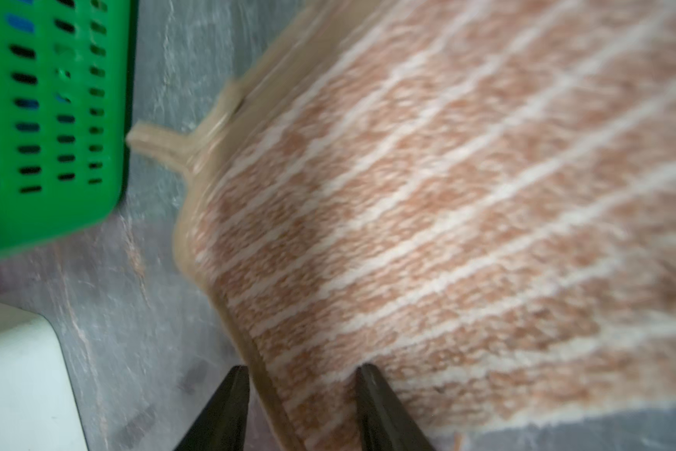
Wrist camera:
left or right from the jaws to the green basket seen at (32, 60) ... Left
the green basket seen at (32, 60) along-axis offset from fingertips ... 39 millimetres
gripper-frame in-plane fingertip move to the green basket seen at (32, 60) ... 91 millimetres to the left, then 96 millimetres up
